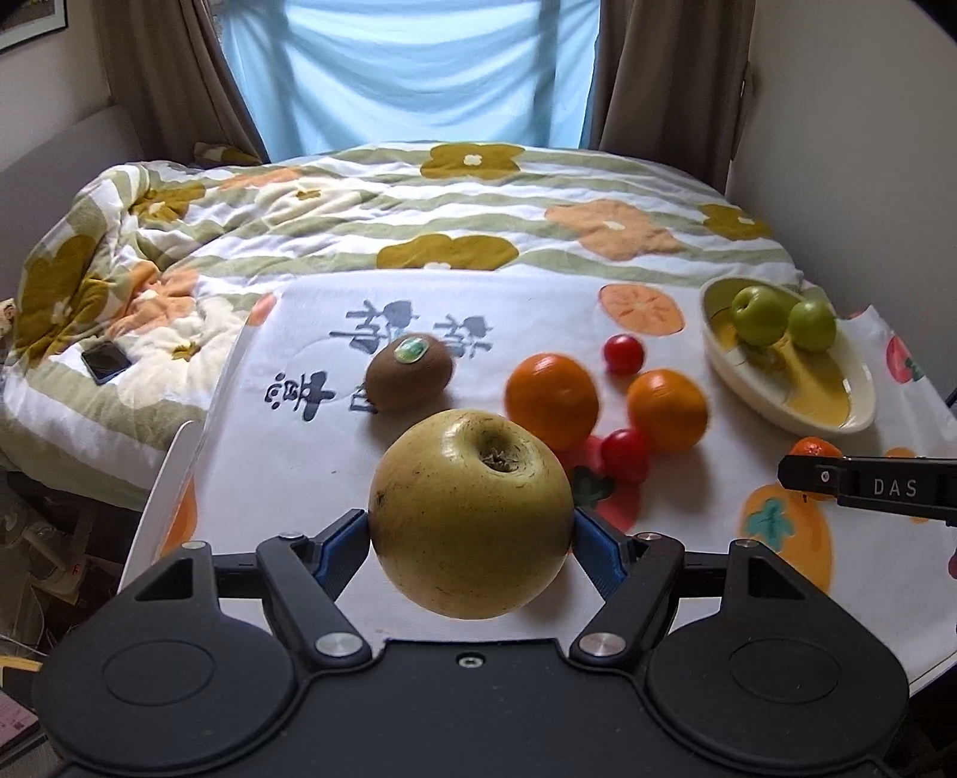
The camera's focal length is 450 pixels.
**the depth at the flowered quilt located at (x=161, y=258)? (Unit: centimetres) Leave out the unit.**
79.8

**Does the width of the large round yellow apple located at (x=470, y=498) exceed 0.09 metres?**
no

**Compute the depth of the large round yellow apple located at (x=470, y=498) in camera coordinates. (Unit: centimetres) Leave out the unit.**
11.8

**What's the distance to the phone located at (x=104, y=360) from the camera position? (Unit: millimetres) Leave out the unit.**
608

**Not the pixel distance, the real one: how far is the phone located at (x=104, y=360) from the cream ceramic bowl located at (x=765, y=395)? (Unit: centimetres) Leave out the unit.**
95.1

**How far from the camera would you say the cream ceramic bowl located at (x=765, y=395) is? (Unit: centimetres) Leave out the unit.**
27.1

